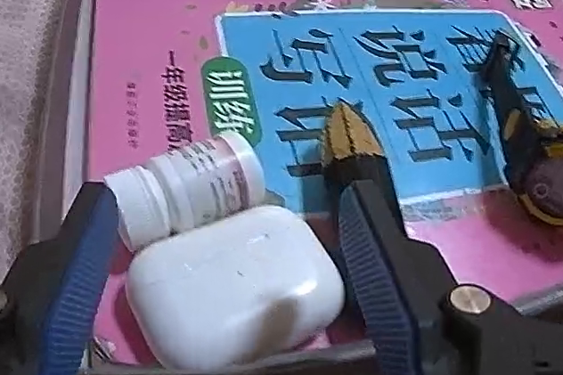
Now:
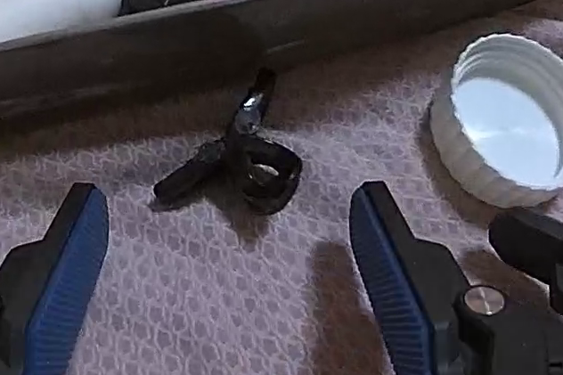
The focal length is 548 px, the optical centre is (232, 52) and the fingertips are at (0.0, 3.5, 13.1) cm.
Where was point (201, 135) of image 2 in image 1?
out of view
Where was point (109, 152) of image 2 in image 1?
out of view
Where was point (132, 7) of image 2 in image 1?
[354, 313]
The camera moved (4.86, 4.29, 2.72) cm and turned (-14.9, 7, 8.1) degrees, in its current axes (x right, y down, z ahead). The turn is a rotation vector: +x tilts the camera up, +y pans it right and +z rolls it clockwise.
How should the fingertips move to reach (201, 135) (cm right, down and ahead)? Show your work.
In image 1: out of view, so can't triangulate
Depth by eye ≈ 13.8 cm
Right of the camera = (x − centre x) × depth ÷ focal length = (201 − 232) × 13.8 ÷ 548 = -0.8 cm
Down from the camera = (y − centre y) × depth ÷ focal length = (135 − 52) × 13.8 ÷ 548 = 2.1 cm
From the fingertips = (right, down, depth) − fingertips = (-0.8, 2.1, 13.8) − (0.0, 3.5, 13.1) = (-0.8, -1.4, 0.7) cm
Between the fingers? maybe
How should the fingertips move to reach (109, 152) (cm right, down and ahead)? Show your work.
In image 1: out of view, so can't triangulate
Depth by eye ≈ 13.1 cm
Right of the camera = (x − centre x) × depth ÷ focal length = (109 − 232) × 13.1 ÷ 548 = -2.9 cm
Down from the camera = (y − centre y) × depth ÷ focal length = (152 − 52) × 13.1 ÷ 548 = 2.4 cm
From the fingertips = (right, down, depth) − fingertips = (-2.9, 2.4, 13.1) − (0.0, 3.5, 13.1) = (-2.9, -1.1, 0.0) cm
Between the fingers? maybe
